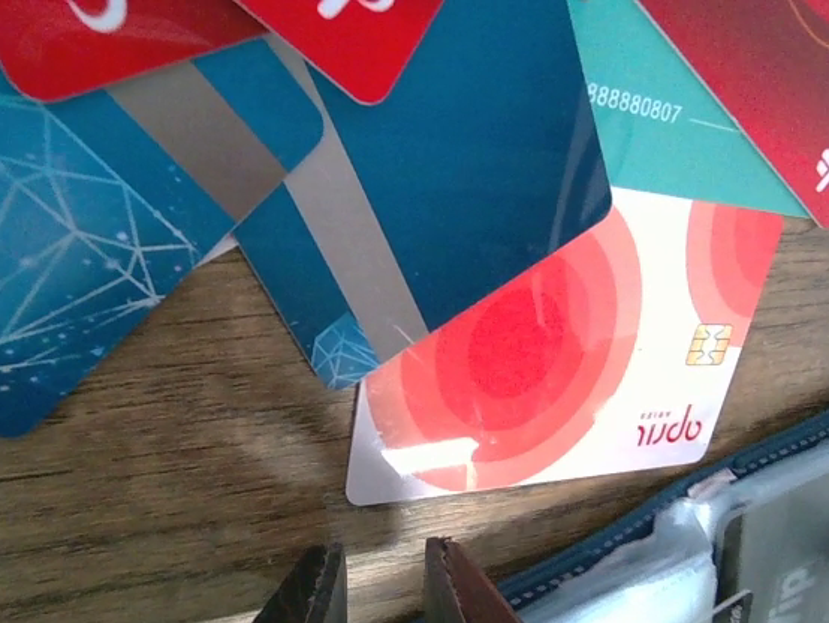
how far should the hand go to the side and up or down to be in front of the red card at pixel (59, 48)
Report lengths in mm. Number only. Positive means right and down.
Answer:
-32, -76
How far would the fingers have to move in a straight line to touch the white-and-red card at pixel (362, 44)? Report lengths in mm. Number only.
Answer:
77
